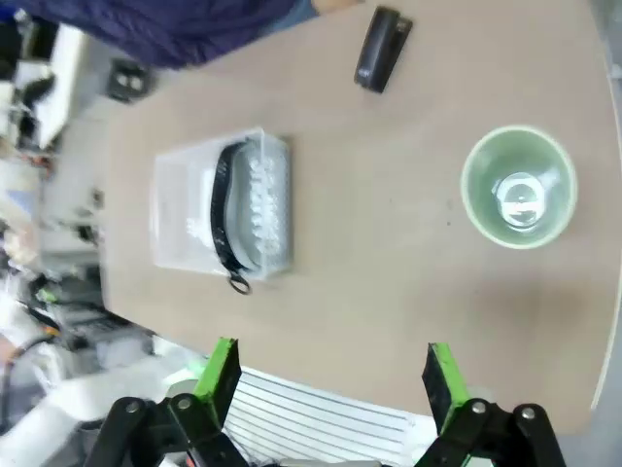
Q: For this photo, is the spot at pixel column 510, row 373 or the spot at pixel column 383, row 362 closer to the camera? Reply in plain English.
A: Of the spot at pixel column 510, row 373 and the spot at pixel column 383, row 362, the lower depth value goes to the spot at pixel column 510, row 373.
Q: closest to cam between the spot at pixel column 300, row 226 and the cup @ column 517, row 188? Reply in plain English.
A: Between the cup @ column 517, row 188 and the spot at pixel column 300, row 226, the nearer to the camera turns out to be the cup @ column 517, row 188.
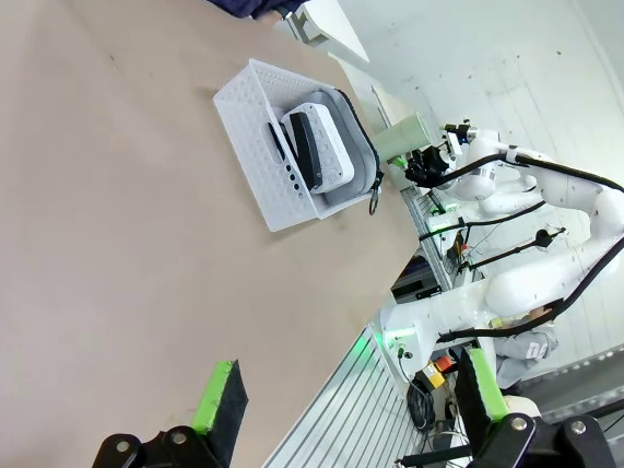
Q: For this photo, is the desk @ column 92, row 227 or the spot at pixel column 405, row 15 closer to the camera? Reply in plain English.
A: Of the desk @ column 92, row 227 and the spot at pixel column 405, row 15, the lower depth value goes to the desk @ column 92, row 227.
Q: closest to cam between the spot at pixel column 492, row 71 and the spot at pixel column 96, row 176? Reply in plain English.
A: Between the spot at pixel column 96, row 176 and the spot at pixel column 492, row 71, the nearer to the camera turns out to be the spot at pixel column 96, row 176.
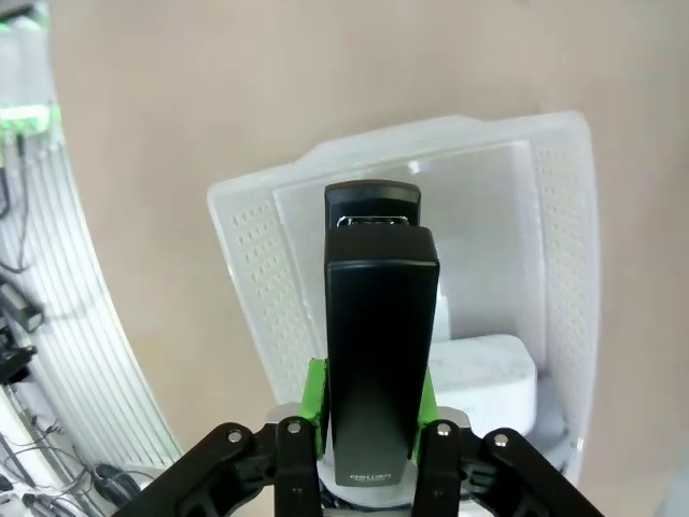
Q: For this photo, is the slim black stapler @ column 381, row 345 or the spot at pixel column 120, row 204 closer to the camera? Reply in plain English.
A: Of the slim black stapler @ column 381, row 345 and the spot at pixel column 120, row 204, the lower depth value goes to the slim black stapler @ column 381, row 345.
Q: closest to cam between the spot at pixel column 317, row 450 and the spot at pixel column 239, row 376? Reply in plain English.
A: Between the spot at pixel column 239, row 376 and the spot at pixel column 317, row 450, the nearer to the camera turns out to be the spot at pixel column 317, row 450.
